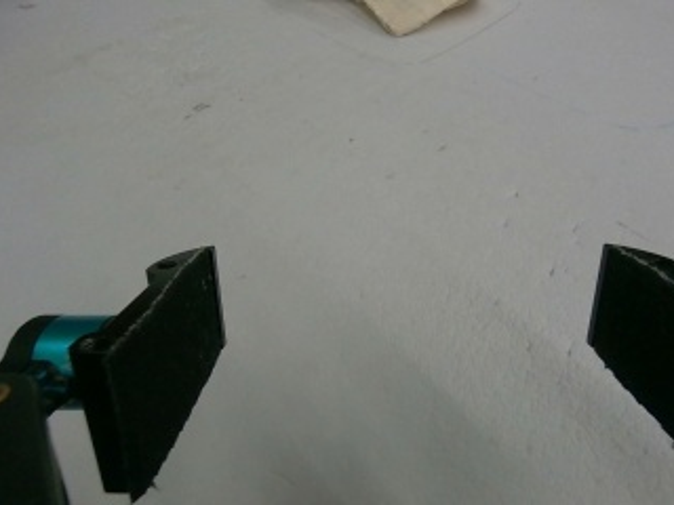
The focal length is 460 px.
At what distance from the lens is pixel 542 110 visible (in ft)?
0.769

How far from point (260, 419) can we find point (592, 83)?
0.816 feet

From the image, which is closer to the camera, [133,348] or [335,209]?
[133,348]

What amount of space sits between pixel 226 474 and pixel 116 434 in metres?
0.073

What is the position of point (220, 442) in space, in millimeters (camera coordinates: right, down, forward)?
(-34, 56, 135)

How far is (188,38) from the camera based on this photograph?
28.9 cm

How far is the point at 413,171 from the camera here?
0.207 m

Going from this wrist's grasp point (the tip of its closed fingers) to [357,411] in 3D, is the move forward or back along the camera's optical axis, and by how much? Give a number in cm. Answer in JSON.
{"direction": "forward", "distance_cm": 2.7}

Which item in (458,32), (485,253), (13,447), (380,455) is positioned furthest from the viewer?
(458,32)

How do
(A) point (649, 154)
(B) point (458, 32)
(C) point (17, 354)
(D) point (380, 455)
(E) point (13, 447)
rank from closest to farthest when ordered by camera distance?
(E) point (13, 447)
(C) point (17, 354)
(D) point (380, 455)
(A) point (649, 154)
(B) point (458, 32)

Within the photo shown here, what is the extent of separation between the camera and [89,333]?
7.0 cm

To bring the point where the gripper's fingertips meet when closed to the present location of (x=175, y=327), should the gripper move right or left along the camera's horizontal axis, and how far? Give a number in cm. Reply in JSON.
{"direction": "left", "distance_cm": 4.3}

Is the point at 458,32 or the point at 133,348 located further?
the point at 458,32

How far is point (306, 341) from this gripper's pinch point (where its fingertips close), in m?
0.054

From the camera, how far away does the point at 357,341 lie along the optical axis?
0.503 feet

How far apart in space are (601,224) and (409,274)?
8.6 cm

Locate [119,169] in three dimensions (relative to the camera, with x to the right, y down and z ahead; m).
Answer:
(-0.099, -0.038, 0.212)

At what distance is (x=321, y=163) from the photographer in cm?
21.1

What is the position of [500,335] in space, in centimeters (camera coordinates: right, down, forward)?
(5.5, 2.8, 15.3)

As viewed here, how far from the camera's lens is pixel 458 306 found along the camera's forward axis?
161 mm

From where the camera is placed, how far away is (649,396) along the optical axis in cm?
8.1

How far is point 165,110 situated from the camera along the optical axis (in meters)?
0.241

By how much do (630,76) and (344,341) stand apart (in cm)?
23.5

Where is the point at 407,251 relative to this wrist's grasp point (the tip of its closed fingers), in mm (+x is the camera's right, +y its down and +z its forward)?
(14, -7, 65)

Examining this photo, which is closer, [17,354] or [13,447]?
[13,447]

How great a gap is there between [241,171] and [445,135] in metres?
0.100

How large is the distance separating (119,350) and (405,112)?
0.662 ft
